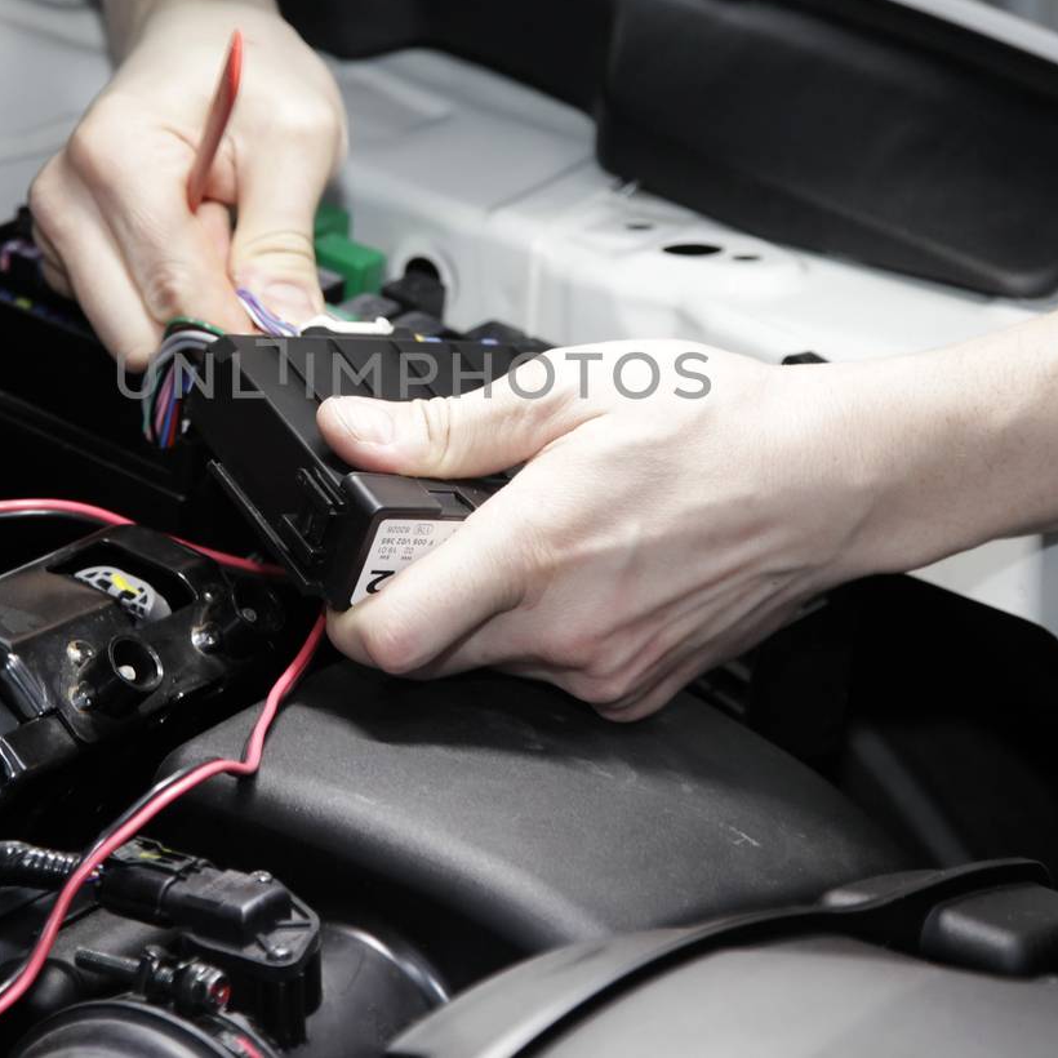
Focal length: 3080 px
What's the actual width across the black relay module, in cm? Answer: Roughly 7.8 cm.
I want to know how far the black relay module near 321,485 is from the plastic engine cover near 519,813. In cm, please. Answer: Roughly 11.2 cm.
